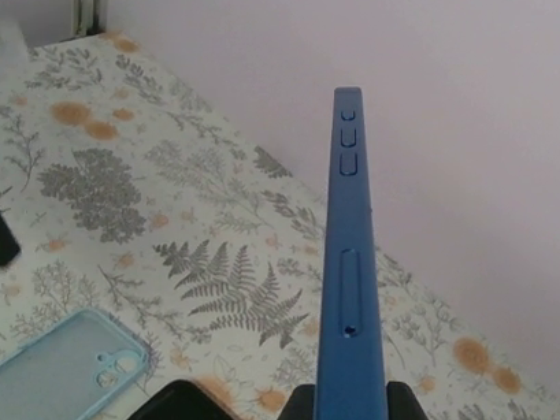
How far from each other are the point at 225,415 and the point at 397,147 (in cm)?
29.3

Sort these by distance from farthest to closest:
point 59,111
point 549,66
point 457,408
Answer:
point 59,111, point 457,408, point 549,66

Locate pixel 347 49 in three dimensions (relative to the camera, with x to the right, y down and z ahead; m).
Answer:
(0.066, -0.155, 0.567)

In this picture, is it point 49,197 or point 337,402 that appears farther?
point 49,197

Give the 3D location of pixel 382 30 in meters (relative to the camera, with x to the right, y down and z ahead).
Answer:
(0.095, -0.164, 0.530)

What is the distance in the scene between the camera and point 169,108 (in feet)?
2.348

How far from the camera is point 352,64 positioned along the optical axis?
569mm

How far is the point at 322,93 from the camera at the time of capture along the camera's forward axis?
610 millimetres

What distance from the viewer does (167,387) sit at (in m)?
0.463

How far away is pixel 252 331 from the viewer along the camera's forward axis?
0.524 m

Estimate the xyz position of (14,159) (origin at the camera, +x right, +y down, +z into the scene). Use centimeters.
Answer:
(-25.6, -4.9, 60.3)

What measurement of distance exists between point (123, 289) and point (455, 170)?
315 mm

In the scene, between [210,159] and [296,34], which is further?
[210,159]

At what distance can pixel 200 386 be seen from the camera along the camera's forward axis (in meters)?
0.478

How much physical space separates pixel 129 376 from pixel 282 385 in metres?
0.122

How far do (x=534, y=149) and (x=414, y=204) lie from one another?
0.470 feet

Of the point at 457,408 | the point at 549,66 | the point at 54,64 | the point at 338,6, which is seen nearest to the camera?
the point at 549,66

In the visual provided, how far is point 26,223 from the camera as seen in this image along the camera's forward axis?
552mm

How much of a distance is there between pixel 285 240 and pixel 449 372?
0.686 ft

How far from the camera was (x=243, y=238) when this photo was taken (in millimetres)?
600

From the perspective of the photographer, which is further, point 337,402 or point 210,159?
point 210,159

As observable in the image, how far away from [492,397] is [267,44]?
16.79 inches

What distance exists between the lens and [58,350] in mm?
471
